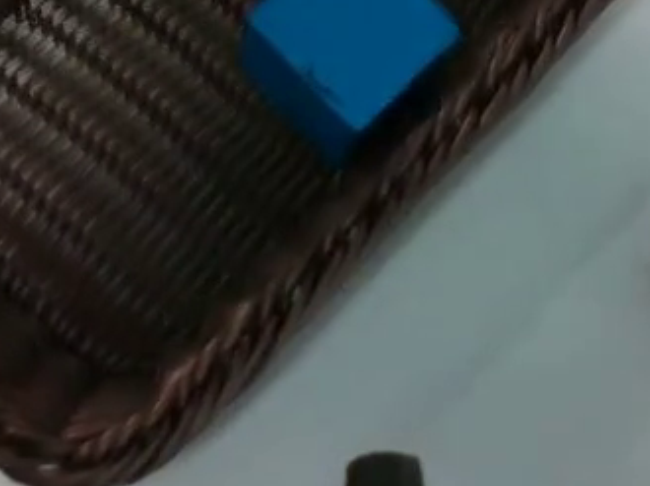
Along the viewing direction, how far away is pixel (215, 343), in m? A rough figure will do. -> ~0.33 m
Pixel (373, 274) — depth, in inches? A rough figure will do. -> ~16 in
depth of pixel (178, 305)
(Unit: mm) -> ~398 mm
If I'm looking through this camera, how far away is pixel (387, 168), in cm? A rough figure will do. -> ~35 cm
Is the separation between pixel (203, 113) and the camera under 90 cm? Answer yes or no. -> yes
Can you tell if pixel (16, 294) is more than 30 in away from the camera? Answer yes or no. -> no
